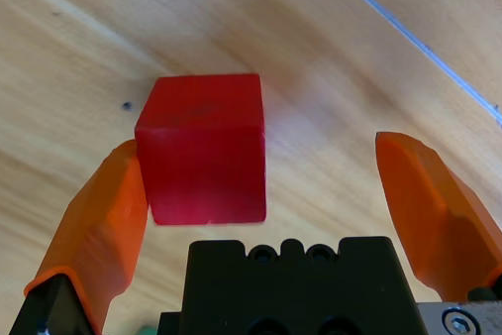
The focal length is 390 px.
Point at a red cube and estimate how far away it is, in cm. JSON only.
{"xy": [199, 130], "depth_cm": 11.7}
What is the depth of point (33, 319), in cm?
7.2
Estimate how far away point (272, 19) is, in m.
0.140
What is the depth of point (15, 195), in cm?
18.4
